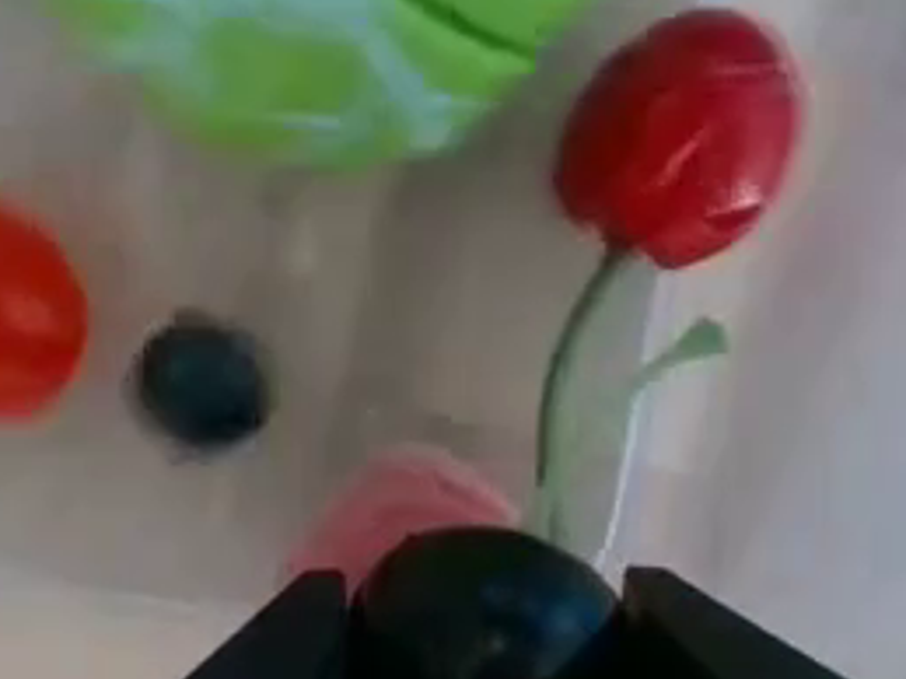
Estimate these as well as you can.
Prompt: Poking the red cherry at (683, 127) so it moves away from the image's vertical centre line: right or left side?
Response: left

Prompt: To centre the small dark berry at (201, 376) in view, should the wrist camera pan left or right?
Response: left

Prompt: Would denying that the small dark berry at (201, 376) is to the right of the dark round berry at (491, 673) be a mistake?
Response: no

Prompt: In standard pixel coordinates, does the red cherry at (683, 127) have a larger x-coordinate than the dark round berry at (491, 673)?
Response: yes

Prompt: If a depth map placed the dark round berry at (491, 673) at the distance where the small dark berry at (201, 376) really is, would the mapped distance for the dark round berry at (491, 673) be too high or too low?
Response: too high

